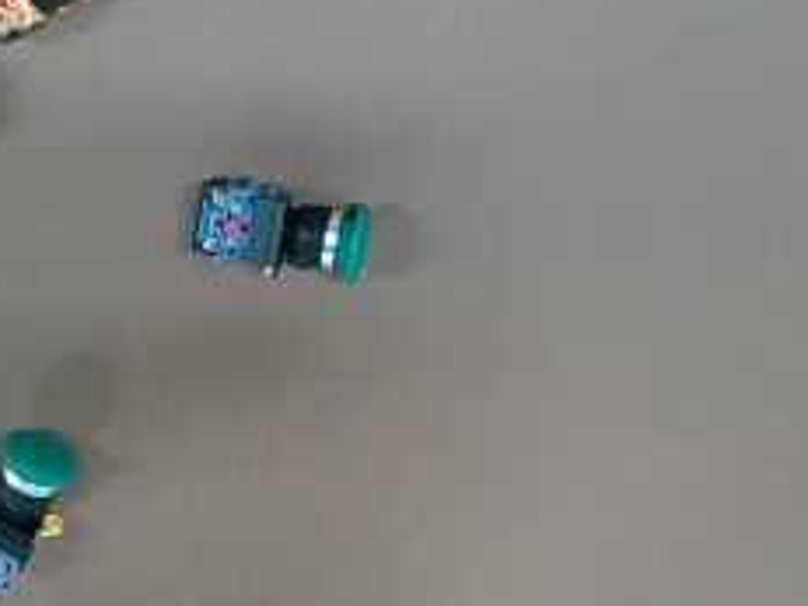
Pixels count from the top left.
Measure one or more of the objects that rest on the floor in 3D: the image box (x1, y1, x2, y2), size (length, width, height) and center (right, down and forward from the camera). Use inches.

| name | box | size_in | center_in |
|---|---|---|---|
| small bottle | [192, 175, 371, 284] | [3.1, 1.5, 1.1] | [-2.2, -1.4, 24.8] |

